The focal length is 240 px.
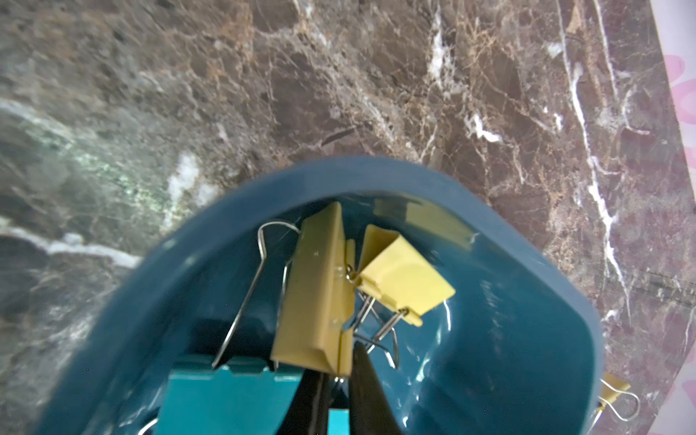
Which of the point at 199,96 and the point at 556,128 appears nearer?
the point at 199,96

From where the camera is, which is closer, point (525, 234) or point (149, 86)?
point (149, 86)

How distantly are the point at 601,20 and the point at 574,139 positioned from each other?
0.07 metres

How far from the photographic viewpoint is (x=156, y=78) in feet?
0.26

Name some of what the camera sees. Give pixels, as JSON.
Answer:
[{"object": "mustard yellow binder clip", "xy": [312, 294]}]

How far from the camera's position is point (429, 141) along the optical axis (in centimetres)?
12.5

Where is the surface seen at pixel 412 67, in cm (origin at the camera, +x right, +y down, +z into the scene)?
(3.4, -6.6, 11.5)

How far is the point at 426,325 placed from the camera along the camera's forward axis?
134 mm

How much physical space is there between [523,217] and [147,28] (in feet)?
0.69

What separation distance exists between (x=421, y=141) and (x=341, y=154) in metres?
0.04

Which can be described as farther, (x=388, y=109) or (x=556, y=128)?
(x=556, y=128)

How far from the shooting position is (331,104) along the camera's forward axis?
103mm

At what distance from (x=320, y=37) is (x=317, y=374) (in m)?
0.12

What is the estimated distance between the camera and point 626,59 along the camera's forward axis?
7.05 inches

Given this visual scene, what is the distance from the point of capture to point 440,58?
0.12 metres

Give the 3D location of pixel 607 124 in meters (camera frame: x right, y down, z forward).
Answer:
(0.203, -0.065, 0.184)

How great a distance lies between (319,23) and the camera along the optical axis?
9.7cm

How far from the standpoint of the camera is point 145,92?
0.262 ft
